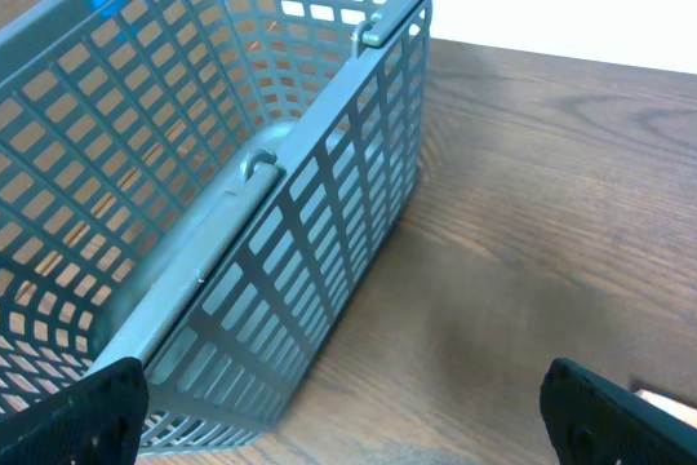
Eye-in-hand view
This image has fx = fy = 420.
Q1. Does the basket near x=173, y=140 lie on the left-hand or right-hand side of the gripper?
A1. left

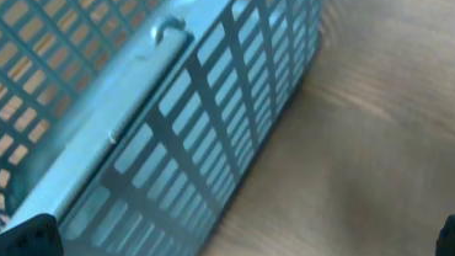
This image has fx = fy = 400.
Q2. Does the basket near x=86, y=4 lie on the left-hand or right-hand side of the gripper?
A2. left

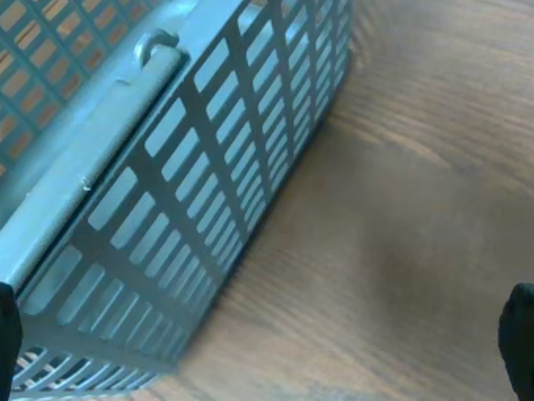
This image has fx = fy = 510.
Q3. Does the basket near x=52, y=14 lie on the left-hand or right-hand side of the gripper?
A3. left

